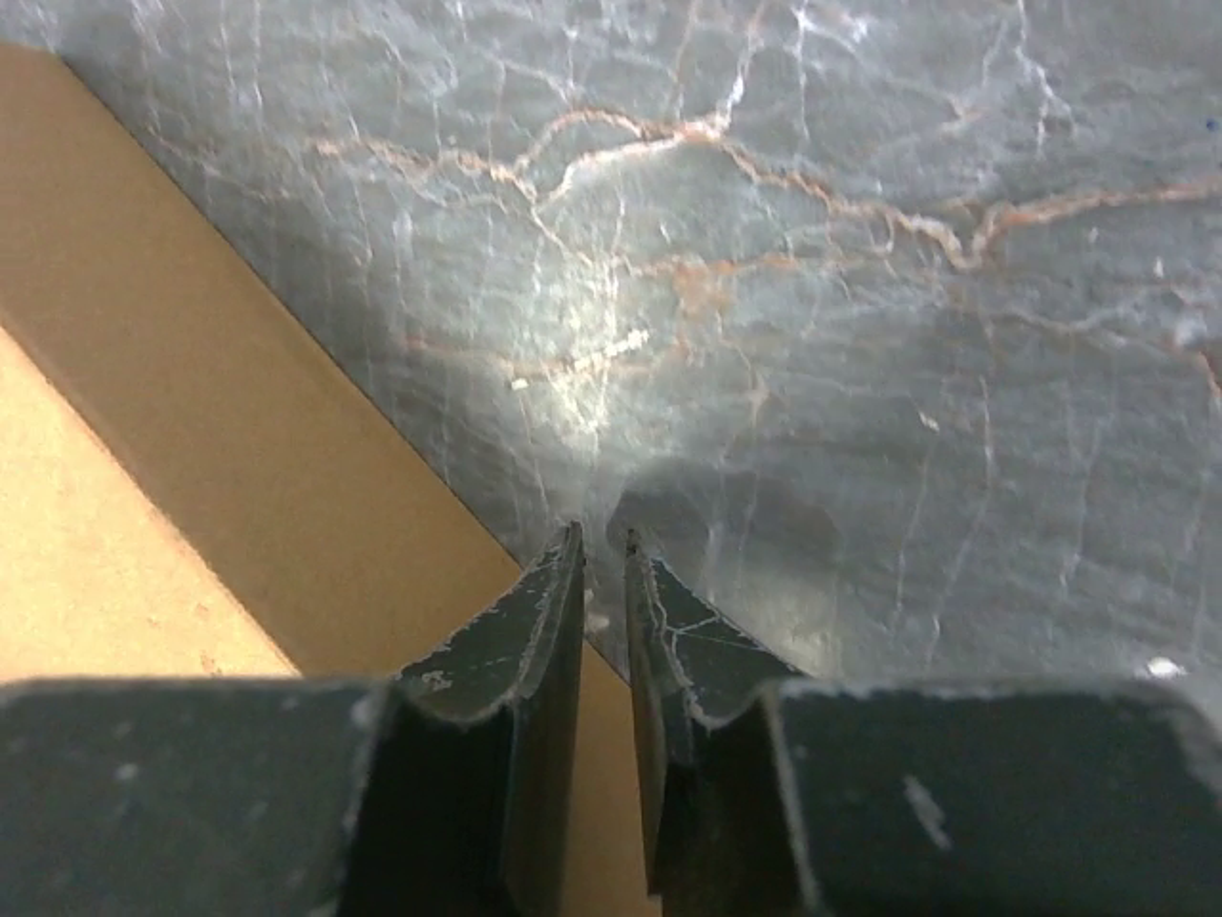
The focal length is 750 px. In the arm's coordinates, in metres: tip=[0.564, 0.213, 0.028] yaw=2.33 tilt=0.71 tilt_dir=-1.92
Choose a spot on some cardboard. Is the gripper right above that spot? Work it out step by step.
Cardboard: pixel (218, 514)
Going straight down, the gripper lands at: (621, 525)
Gap right in the picture ≈ -0.055 m
Gap up in the picture ≈ 0.012 m
Picture right, in the arm's axes = (cos(yaw), sin(yaw)) = (cos(2.33), sin(2.33)) = (-0.688, 0.725)
Picture up, in the arm's axes = (-sin(yaw), cos(yaw)) = (-0.725, -0.688)
Move = gap right · picture right + gap up · picture up = -0.055 · (-0.688, 0.725) + 0.012 · (-0.725, -0.688) = (0.029, -0.048) m
New position = tip + move = (0.564, 0.213) + (0.029, -0.048) = (0.593, 0.165) m
Distance to move = √(0.029² + (-0.048)²) = 0.056 m
Lined up (within 0.02 m)? 0.056 ≥ 0.02, so no
